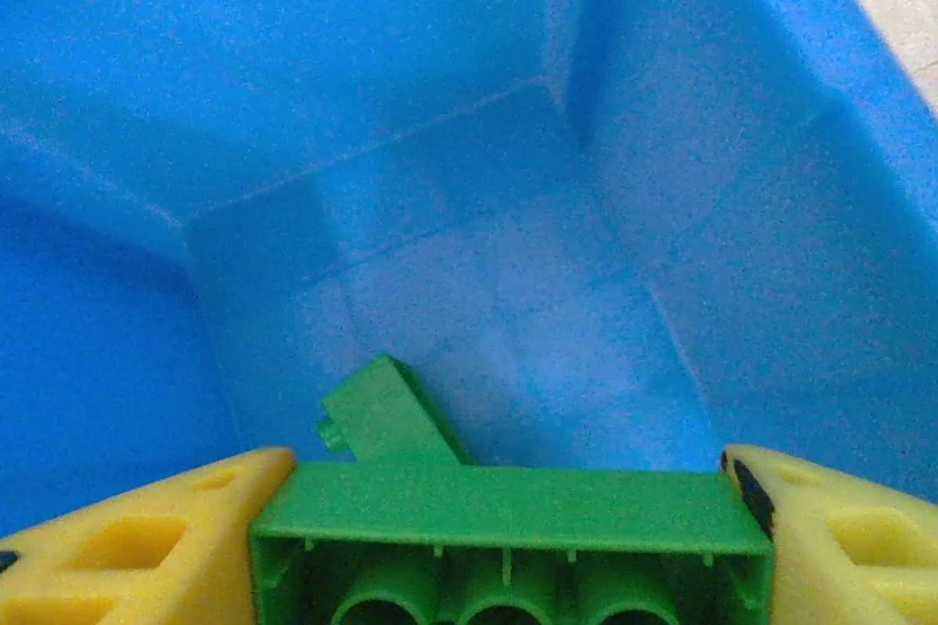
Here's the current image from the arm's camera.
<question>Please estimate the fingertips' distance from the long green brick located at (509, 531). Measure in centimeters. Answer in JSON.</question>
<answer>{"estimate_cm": 2.0}</answer>
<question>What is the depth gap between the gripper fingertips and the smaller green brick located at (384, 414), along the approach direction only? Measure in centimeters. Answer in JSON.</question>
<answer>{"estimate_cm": 4.8}</answer>
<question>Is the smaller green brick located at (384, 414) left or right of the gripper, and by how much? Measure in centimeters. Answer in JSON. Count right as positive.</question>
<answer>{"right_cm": -2.8}</answer>
